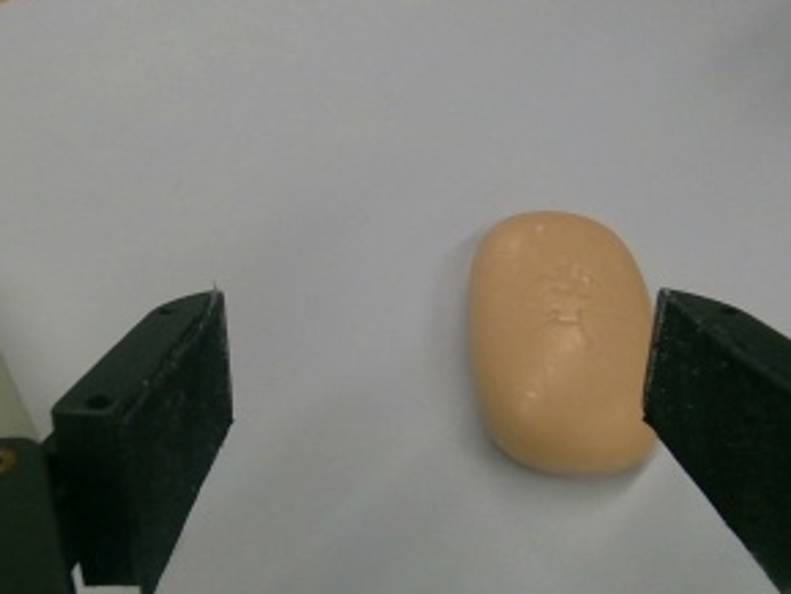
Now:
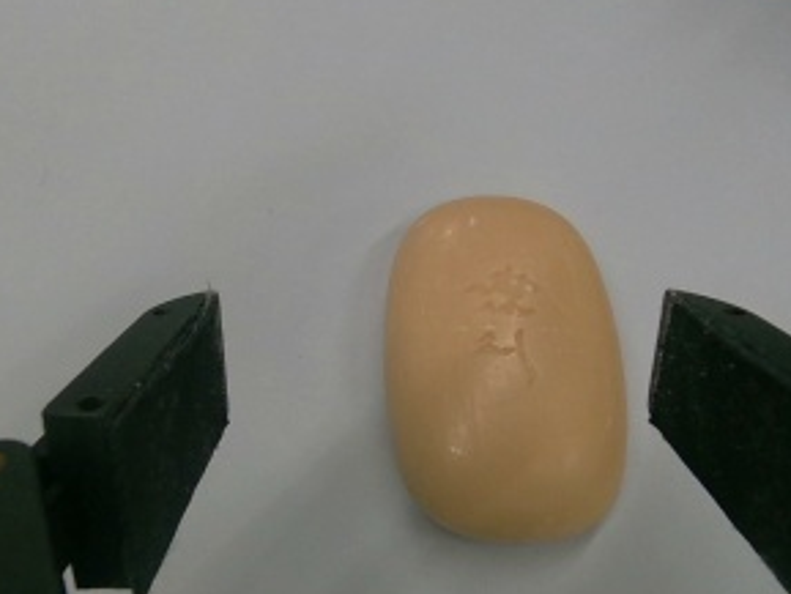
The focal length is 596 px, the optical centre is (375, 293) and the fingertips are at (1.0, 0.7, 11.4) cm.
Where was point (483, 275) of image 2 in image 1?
[549, 268]
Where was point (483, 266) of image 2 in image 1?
[548, 262]
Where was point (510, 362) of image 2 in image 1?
[572, 332]
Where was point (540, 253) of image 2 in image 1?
[594, 254]
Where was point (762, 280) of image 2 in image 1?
[773, 290]
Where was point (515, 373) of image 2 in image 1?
[577, 341]
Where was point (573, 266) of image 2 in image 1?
[620, 266]
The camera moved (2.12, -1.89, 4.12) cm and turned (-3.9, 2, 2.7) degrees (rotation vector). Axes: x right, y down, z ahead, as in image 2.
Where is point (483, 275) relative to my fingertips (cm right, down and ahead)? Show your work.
In image 1: (549, 268)
Lens distortion: small
With the camera's turn undone = (549, 268) rotated by (3.9, -2, -2.7) degrees = (525, 220)
Parallax in y = 220 - 275 = -55 px
Pixels from centre = 220 - 293 = -73 px
Depth = (focal length × move down - pixels from centre × move ahead) / parallax = (596 × (-1.89) - (-73) × 4.12) / (-55) = (-1126.44 - (-300.76)) / (-55) = -825.68 / (-55) = 15.0 cm
Right of the camera = (x - centre x) × depth / focal length = (483 - 375) × 15.0 / 596 = 2.7 cm
Down from the camera = (y - centre y) × depth / focal length = (275 - 293) × 15.0 / 596 = -0.5 cm
Offset = (right, down, depth) - fingertips = (2.7, -0.5, 15.0) - (1.0, 0.7, 11.4) = (1.7, -1.2, 3.6) cm
If I closed now, would that point be between the fingertips? no
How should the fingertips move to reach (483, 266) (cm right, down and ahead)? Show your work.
In image 1: (548, 262)
Lens distortion: small
With the camera's turn undone = (548, 262) rotated by (3.9, -2, -2.7) degrees = (524, 214)
Parallax in y = 214 - 266 = -52 px
Pixels from centre = 214 - 293 = -79 px
Depth = (focal length × move down - pixels from centre × move ahead) / parallax = (596 × (-1.89) - (-79) × 4.12) / (-52) = (-1126.44 - (-325.48)) / (-52) = -800.96 / (-52) = 15.4 cm
Right of the camera = (x - centre x) × depth / focal length = (483 - 375) × 15.4 / 596 = 2.8 cm
Down from the camera = (y - centre y) × depth / focal length = (266 - 293) × 15.4 / 596 = -0.7 cm
Offset = (right, down, depth) - fingertips = (2.8, -0.7, 15.4) - (1.0, 0.7, 11.4) = (1.8, -1.4, 4.0) cm
If I closed now, would that point be between the fingertips? no
